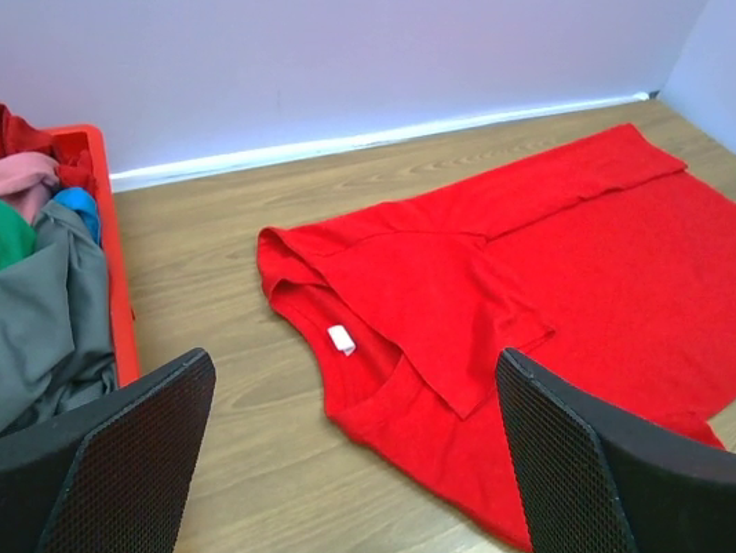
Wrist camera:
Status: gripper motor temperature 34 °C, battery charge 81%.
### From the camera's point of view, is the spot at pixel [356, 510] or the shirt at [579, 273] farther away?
The shirt at [579, 273]

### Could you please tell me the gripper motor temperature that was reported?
34 °C

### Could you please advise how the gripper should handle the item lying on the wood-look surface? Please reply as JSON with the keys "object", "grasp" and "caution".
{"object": "red garment", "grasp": "pinch a raised fold or edge of the fabric gently", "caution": "lift slowly so the soft fabric does not slip or bunch up"}

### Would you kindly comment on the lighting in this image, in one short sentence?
The scene is brightly and fairly evenly lit.

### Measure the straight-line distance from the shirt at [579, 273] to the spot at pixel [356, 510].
35.3 centimetres

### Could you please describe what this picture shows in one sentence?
A bright red garment lies partly folded on a wood-look surface between two dark gripper fingers, with a red bin of assorted coloured fabrics on the left and a pale wall behind.

